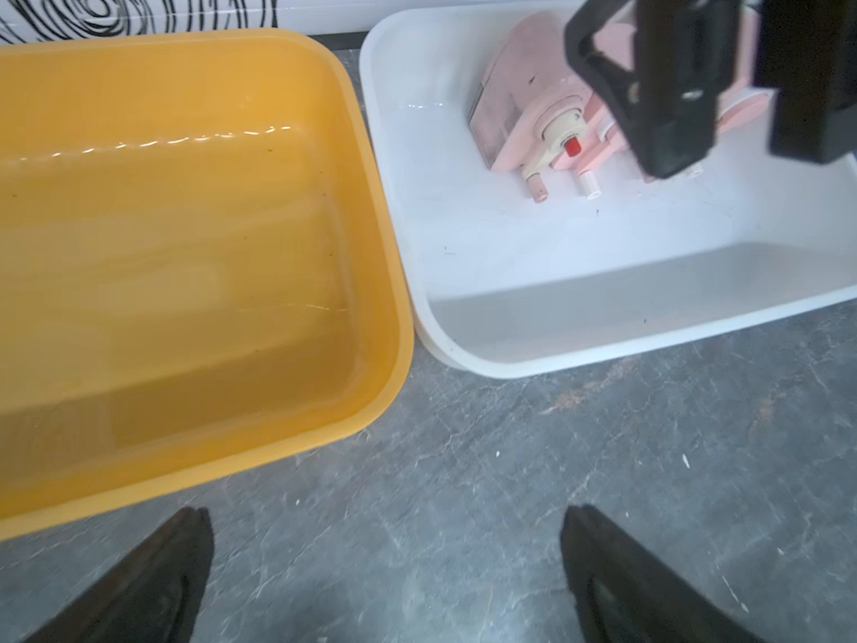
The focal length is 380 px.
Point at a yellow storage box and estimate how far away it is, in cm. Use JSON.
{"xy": [92, 246], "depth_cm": 26.4}
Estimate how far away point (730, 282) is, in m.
0.322
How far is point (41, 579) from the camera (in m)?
0.215
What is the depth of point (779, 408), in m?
0.299
